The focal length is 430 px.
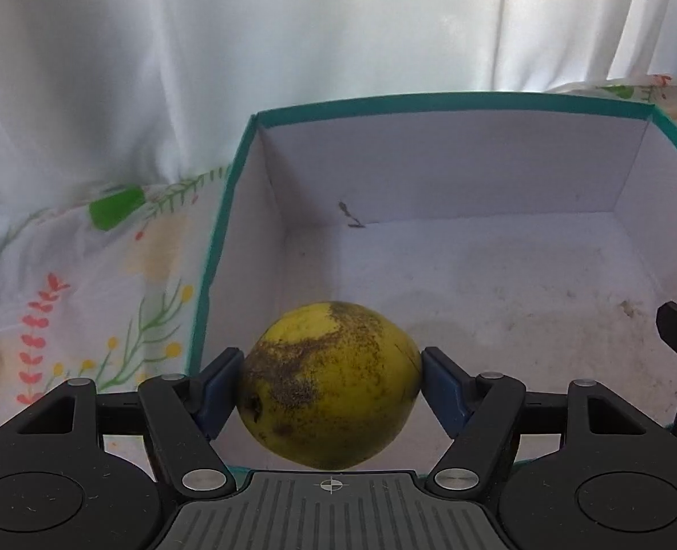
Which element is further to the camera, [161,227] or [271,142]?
[161,227]

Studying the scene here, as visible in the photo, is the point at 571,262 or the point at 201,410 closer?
the point at 201,410

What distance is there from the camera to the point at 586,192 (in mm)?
291

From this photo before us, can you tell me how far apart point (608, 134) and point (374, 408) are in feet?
0.855

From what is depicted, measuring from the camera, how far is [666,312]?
14.6 centimetres

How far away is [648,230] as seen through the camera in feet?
0.855

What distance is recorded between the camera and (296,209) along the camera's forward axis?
1.037 feet

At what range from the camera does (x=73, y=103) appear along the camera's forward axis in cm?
28.5

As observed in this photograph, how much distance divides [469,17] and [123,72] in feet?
1.021

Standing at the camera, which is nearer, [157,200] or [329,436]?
[329,436]

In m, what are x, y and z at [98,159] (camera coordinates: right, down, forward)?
(-0.218, -0.103, 0.334)

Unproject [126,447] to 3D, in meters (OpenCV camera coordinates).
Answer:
(-0.133, 0.112, 0.233)

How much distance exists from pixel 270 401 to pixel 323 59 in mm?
316

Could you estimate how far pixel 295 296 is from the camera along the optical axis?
29.5 centimetres

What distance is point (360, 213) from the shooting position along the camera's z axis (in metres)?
0.318

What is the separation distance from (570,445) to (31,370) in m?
0.356

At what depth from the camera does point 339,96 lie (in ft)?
1.236
